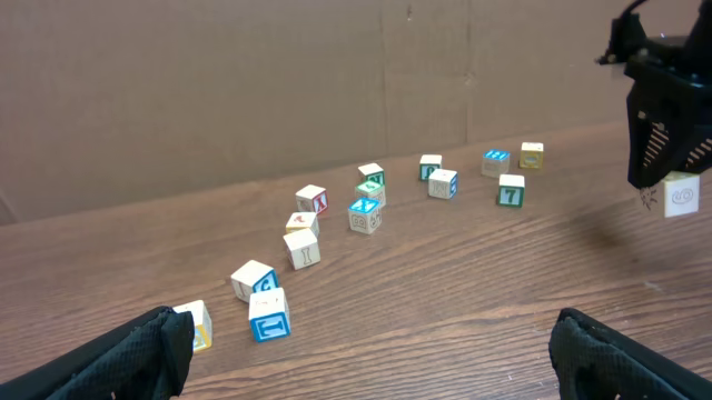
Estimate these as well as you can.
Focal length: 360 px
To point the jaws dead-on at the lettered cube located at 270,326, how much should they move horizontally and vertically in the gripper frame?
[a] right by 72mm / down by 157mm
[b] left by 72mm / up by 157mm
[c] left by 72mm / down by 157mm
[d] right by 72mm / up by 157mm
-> c
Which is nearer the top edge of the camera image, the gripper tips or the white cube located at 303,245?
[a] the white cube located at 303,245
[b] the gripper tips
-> a
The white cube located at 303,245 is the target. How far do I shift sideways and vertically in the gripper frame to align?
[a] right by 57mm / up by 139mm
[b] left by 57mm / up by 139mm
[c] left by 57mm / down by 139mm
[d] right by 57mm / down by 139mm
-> c
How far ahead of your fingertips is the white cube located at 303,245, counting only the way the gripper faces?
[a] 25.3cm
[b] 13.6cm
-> a
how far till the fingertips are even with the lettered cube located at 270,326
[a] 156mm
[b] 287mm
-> a
